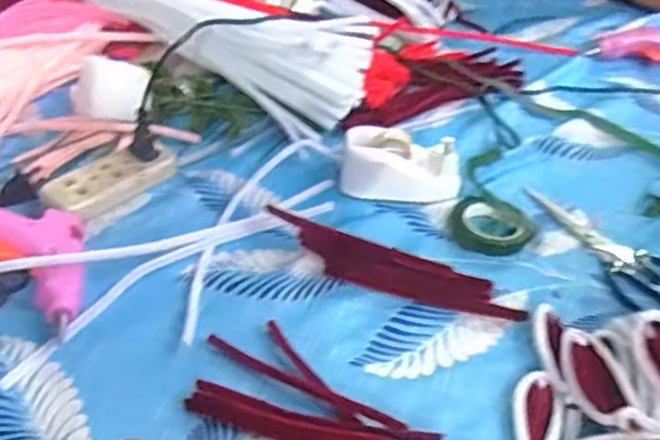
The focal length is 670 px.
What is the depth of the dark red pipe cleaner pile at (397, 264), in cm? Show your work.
Opposite edges: (266, 207), (527, 315)
True span ≈ 21.2 cm
Span in the image = √((527 − 266)² + (315 − 207)²) = 282 px
Depth = focal length × true span ÷ span in the image = 670 × 21.2 ÷ 282 = 50.4 cm
